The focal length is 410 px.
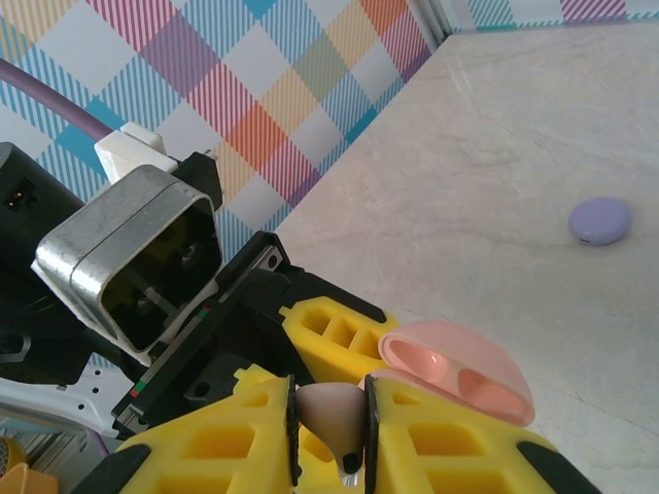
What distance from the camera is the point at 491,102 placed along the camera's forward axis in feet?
1.94

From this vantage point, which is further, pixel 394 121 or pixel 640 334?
pixel 394 121

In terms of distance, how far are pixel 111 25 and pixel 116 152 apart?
55.7 centimetres

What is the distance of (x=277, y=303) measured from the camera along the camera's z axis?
6.07 inches

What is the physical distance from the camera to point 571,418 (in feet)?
1.05

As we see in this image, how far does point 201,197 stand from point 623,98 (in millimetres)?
540

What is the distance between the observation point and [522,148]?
50.7cm

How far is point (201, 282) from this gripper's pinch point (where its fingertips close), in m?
0.07

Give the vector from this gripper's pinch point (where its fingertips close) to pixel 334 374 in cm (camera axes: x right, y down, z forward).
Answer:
(0.2, 1.2, 5.8)

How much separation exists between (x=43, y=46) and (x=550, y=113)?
66.5 cm

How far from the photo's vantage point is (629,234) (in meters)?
0.37

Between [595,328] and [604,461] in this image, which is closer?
[604,461]

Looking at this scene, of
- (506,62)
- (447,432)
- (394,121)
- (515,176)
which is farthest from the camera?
(394,121)

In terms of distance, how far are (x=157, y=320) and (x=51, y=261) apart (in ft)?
0.12

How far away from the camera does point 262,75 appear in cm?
68.4

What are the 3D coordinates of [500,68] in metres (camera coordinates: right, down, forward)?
(0.274, -0.280, 0.623)

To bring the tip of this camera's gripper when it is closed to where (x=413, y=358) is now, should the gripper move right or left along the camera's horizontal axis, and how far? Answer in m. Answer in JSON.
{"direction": "right", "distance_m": 0.026}

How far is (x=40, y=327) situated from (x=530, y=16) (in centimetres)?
78.1

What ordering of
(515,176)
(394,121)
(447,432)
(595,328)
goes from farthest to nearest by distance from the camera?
(394,121) > (515,176) > (595,328) > (447,432)

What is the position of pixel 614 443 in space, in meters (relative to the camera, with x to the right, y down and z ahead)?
(0.214, 0.144, 0.297)

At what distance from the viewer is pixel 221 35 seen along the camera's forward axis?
63.0 cm

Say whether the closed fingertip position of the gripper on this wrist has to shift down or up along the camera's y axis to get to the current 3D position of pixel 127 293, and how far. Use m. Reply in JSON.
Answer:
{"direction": "up", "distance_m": 0.023}

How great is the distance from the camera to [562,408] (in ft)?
1.07

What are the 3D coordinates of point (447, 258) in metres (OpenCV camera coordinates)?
(0.146, 0.012, 0.480)

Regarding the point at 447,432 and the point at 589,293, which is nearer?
the point at 447,432

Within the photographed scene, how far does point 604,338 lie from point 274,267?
30.7 cm

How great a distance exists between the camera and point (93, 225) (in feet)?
0.33
